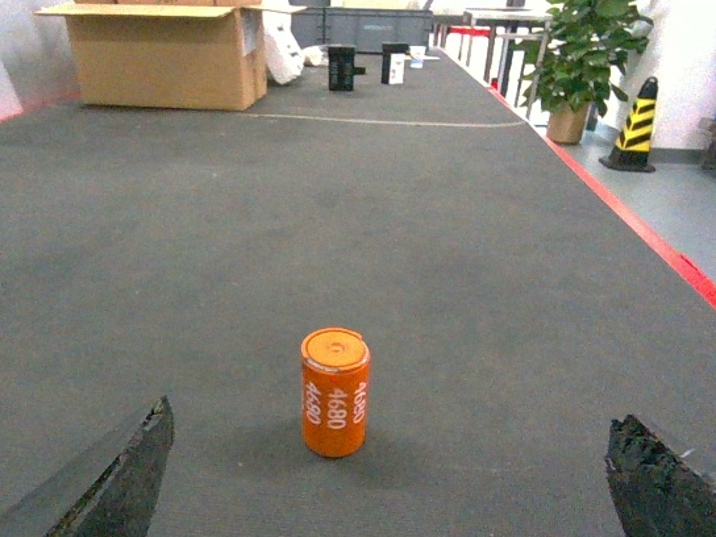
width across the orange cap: 1.7 inches.
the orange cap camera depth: 13.2 inches.
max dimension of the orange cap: 3.6 inches.
